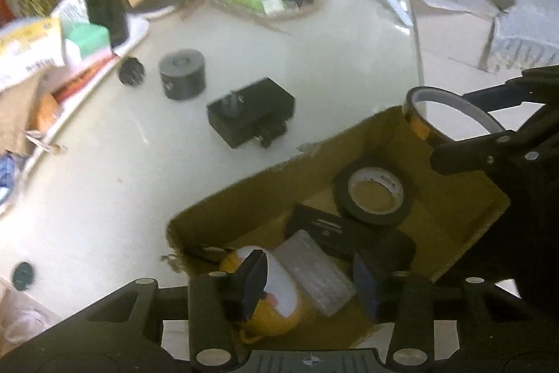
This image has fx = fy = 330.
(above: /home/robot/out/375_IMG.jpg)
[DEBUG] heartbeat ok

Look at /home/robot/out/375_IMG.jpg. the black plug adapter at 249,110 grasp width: 4 inches
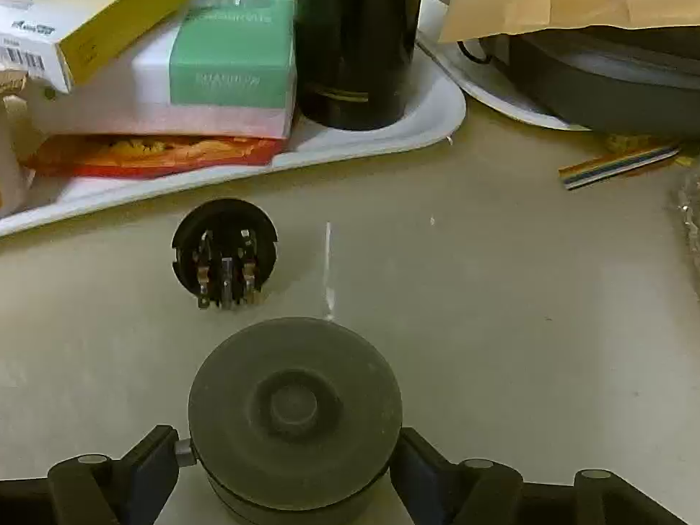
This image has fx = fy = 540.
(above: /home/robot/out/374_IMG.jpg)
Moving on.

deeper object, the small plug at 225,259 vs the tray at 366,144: the tray
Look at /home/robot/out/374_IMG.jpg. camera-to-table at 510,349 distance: 8 inches
